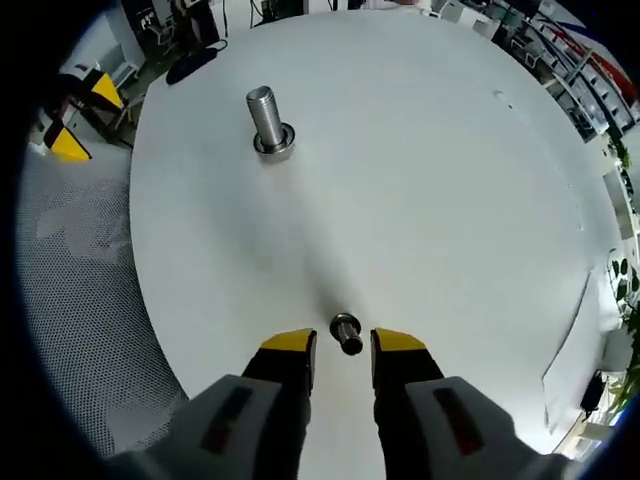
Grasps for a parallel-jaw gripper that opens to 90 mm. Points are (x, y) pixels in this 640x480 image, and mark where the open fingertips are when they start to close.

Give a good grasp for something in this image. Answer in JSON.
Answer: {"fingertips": [[242, 133], [293, 114]]}

